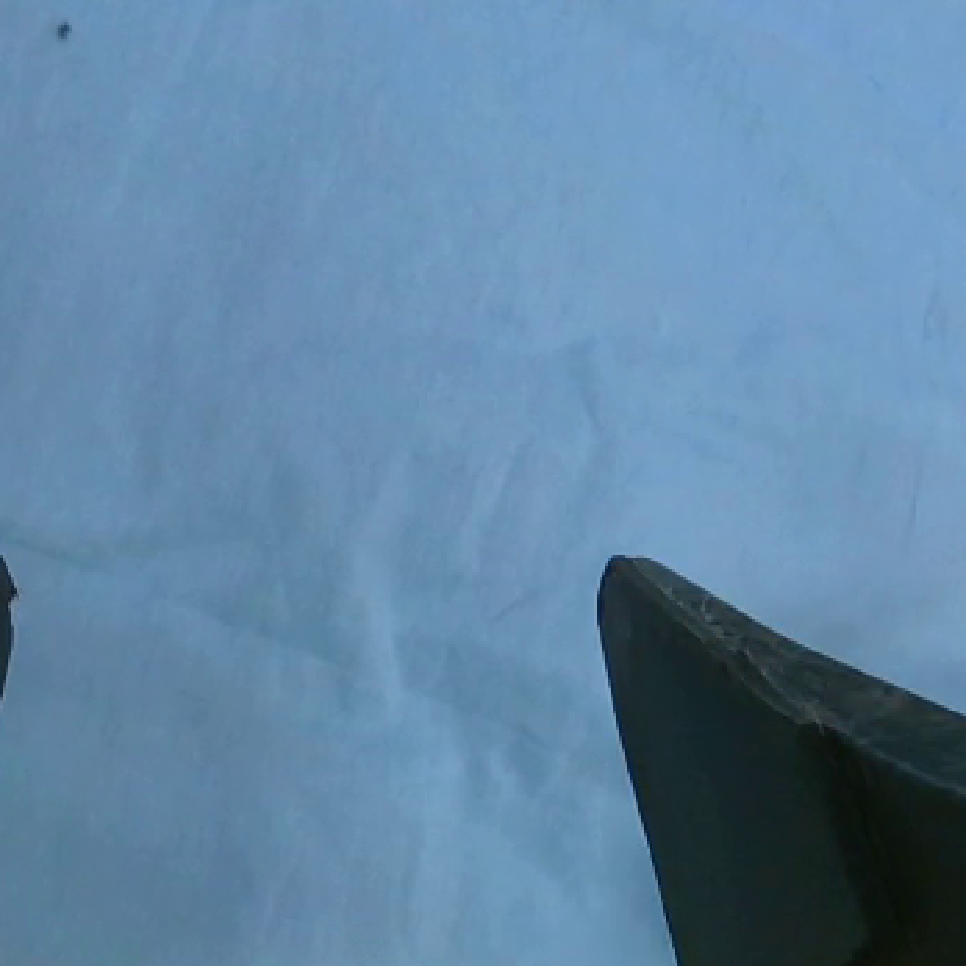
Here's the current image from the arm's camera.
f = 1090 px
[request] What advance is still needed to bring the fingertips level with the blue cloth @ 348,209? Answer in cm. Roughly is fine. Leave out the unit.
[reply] 15
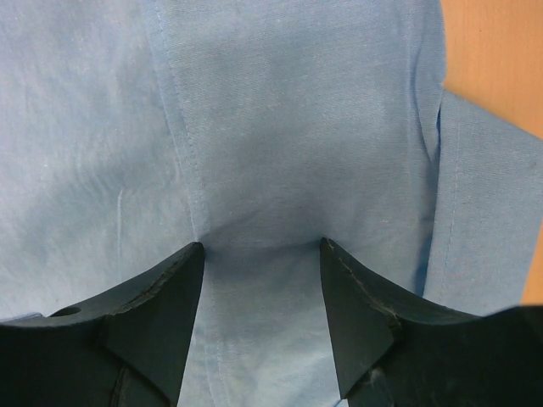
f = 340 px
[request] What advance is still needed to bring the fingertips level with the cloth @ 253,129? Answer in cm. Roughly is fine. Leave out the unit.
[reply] 3
